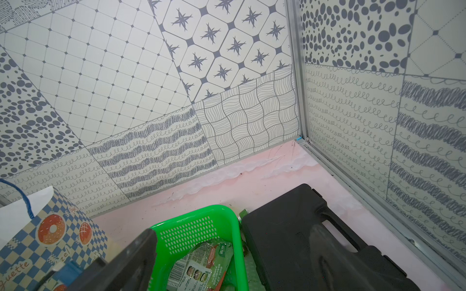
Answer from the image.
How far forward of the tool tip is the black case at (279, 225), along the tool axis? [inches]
6.6 inches

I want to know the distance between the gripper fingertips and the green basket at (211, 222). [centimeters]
33.2 centimeters

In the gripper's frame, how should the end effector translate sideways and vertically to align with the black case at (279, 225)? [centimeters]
Right by 9.9 centimeters and down by 20.8 centimeters

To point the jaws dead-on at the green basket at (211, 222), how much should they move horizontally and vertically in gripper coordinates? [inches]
Left by 2.0 inches and down by 9.9 inches

